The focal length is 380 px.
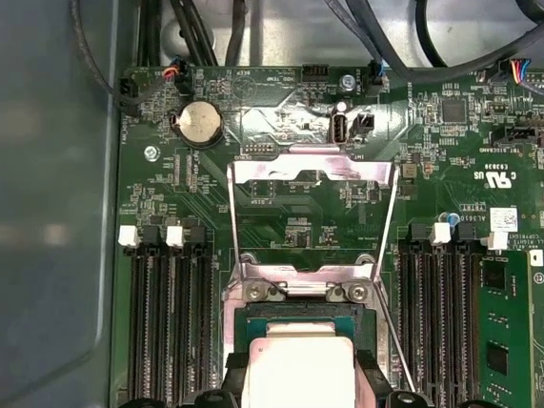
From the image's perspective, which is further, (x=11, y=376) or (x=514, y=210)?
(x=514, y=210)

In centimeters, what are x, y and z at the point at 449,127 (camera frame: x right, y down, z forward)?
(8.6, -3.7, 18.2)

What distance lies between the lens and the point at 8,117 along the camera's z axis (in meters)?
0.112

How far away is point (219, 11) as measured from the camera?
0.687 feet

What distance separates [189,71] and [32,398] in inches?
5.64

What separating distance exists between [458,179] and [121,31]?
181 mm

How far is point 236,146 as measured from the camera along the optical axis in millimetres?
184

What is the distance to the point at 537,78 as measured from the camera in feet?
0.601

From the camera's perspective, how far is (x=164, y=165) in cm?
18.4

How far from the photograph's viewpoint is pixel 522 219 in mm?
176

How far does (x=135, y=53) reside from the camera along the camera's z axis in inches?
8.03

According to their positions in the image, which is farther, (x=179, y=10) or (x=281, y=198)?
(x=179, y=10)

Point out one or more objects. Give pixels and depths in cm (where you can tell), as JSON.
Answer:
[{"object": "green motherboard", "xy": [434, 160], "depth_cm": 18.0}, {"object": "cpu", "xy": [297, 384], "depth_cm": 14.9}, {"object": "cover", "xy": [311, 168]}]

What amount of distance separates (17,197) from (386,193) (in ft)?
0.482

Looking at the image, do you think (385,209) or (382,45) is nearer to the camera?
(382,45)

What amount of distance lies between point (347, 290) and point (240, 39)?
0.467 feet

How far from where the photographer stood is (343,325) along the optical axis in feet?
0.516

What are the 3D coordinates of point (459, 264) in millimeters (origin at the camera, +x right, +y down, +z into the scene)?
(86, 28, 169)
